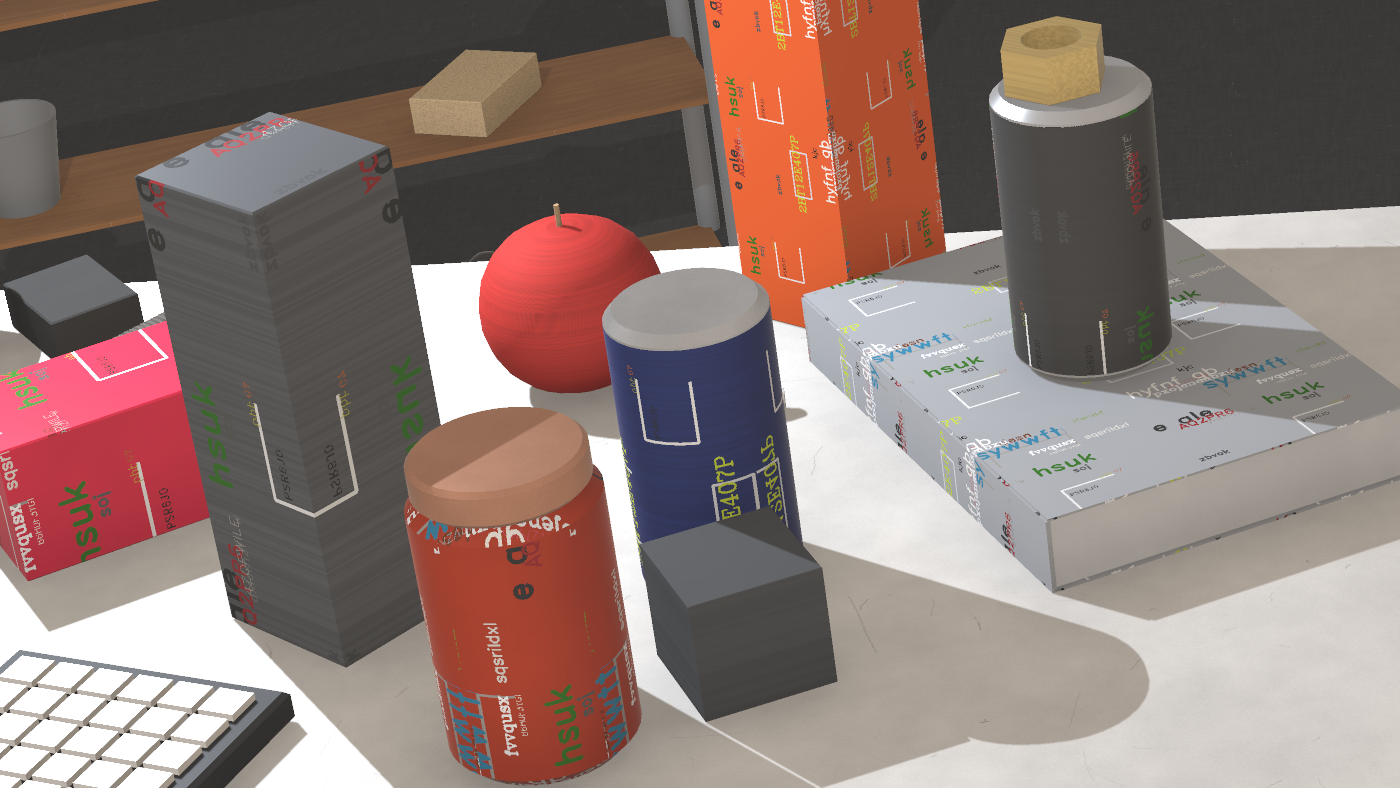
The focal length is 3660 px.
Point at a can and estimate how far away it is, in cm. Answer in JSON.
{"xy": [699, 401], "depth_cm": 140.8}
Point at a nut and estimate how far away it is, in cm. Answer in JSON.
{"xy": [1053, 60], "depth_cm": 145.5}
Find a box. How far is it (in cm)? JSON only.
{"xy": [71, 306], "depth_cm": 173.5}
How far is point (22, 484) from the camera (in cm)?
153.1
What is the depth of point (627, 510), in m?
1.535
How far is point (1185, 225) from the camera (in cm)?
170.9
